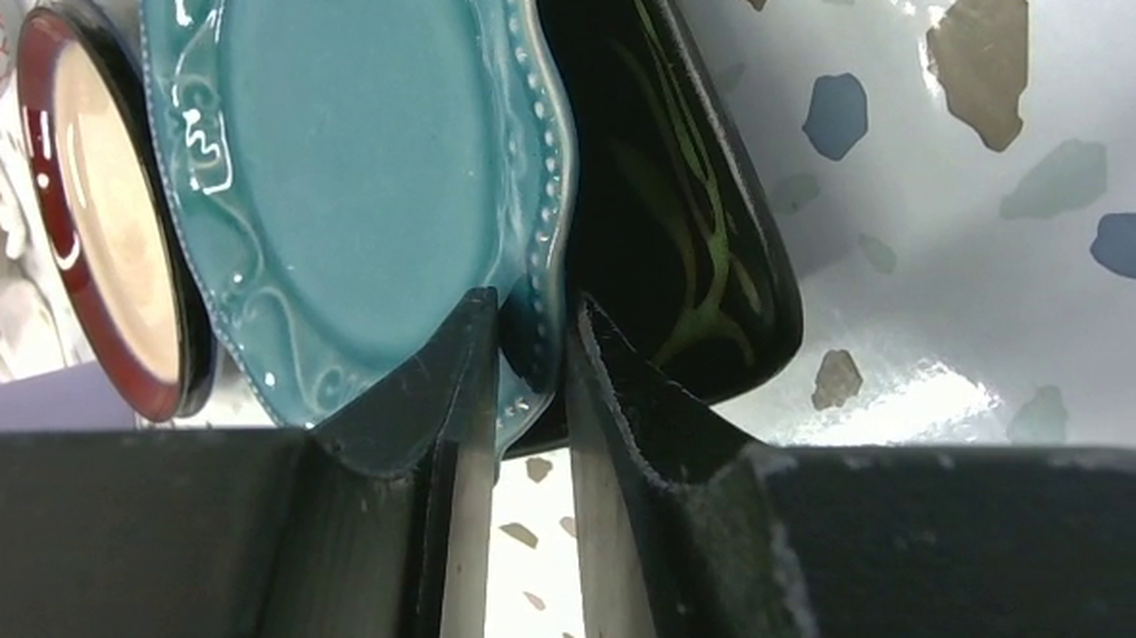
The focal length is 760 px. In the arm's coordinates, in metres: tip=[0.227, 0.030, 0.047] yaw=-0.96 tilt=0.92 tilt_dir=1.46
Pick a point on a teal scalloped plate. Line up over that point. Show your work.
Teal scalloped plate: at (364, 139)
Going straight down, the gripper lands at: (586, 280)
Gap right in the picture ≈ -0.070 m
Gap up in the picture ≈ 0.020 m
Picture right, in the arm's axes = (cos(yaw), sin(yaw)) = (cos(-0.96), sin(-0.96)) = (0.574, -0.819)
Picture up, in the arm's axes = (-sin(yaw), cos(yaw)) = (0.819, 0.574)
Move = gap right · picture right + gap up · picture up = -0.070 · (0.574, -0.819) + 0.020 · (0.819, 0.574) = (-0.024, 0.069) m
Goal = tip + move = (0.227, 0.030) + (-0.024, 0.069) = (0.203, 0.099) m
Length of the move = √((-0.024)² + 0.069²) = 0.073 m
Lined up to begin with (within 0.02 m)? 0.073 ≥ 0.02, so no
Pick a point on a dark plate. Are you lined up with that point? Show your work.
Dark plate: at (675, 250)
Going straight down, the gripper lands at: (586, 280)
Gap right in the picture ≈ 0.017 m
Gap up in the picture ≈ 0.009 m
Picture right, in the arm's axes = (cos(yaw), sin(yaw)) = (cos(-0.96), sin(-0.96)) = (0.574, -0.819)
Picture up, in the arm's axes = (-sin(yaw), cos(yaw)) = (0.819, 0.574)
Move = gap right · picture right + gap up · picture up = 0.017 · (0.574, -0.819) + 0.009 · (0.819, 0.574) = (0.017, -0.009) m
Goal = tip + move = (0.227, 0.030) + (0.017, -0.009) = (0.244, 0.021) m
Length of the move = √(0.017² + (-0.009)²) = 0.019 m
Lined up (within 0.02 m)? 0.019 < 0.02, so yes
